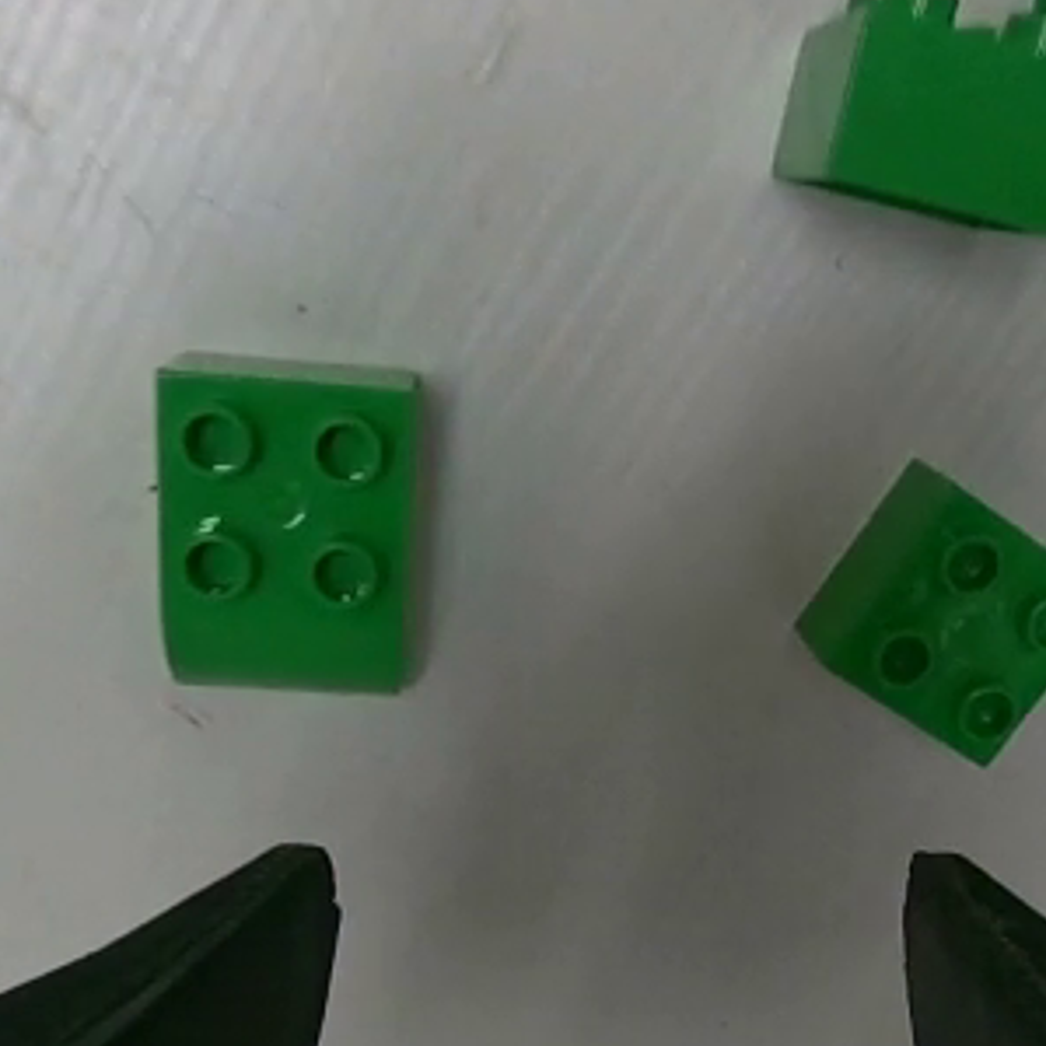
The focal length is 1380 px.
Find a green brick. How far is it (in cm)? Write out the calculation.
Pixel: (949, 617)
Edge pixels: (887, 706), (1013, 529)
Apparent size = √((1013 - 887)² + (706 - 529)²) = 217 px
Real size ≈ 3.0 cm
Depth = focal length × real size / apparent size = 1380 × 3.0 / 217 = 19.1 cm
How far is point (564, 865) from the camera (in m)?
0.222
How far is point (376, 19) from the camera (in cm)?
17.4
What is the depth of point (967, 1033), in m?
0.118
